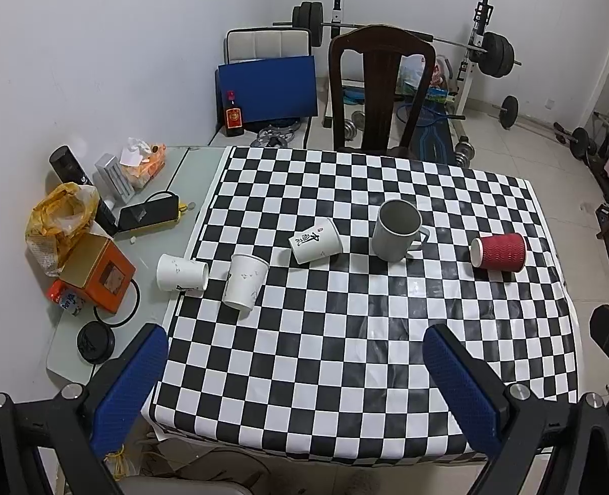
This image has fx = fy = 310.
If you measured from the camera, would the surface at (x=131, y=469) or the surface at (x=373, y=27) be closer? The surface at (x=131, y=469).
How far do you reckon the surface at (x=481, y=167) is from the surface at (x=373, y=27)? 1.312 meters.
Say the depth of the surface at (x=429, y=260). 0.602 meters.
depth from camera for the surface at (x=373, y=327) 0.528 meters.
